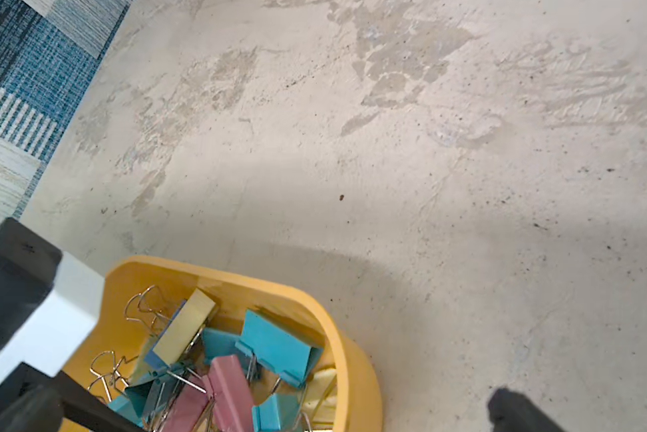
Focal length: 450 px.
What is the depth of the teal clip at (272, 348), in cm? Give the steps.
Physical size ≈ 5.1 cm
Opposite edges: (242, 332), (311, 370)
Size in pixels = sqrt((311 - 242)^2 + (370 - 332)^2) = 79 px
Depth = focal length * physical size / size in pixels = 450 * 5.1 / 79 = 29.1 cm
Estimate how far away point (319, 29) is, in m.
0.453
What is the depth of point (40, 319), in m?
0.169
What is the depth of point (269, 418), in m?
0.251
